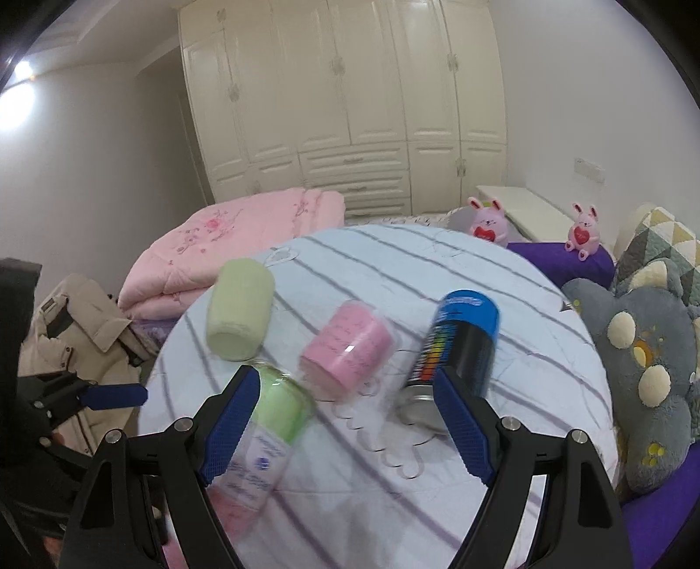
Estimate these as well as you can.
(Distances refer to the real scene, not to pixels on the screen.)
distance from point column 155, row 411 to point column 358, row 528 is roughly 0.237 metres
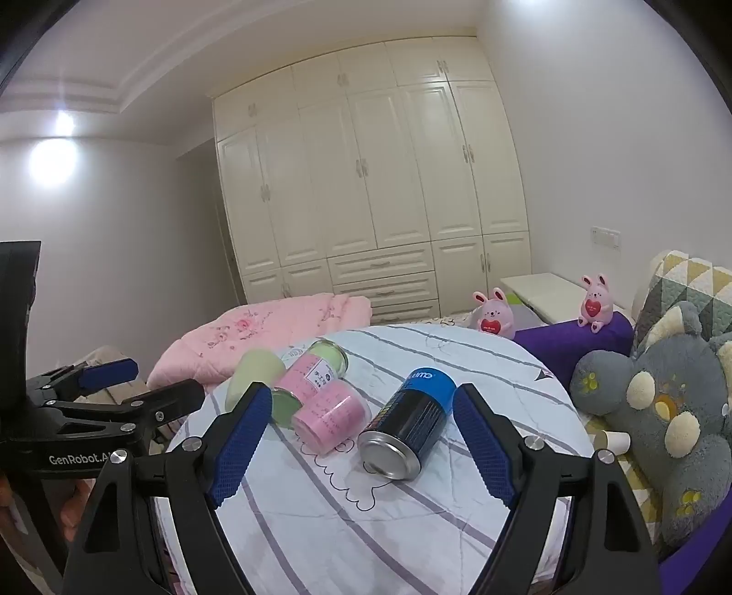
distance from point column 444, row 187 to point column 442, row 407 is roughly 1.953 metres
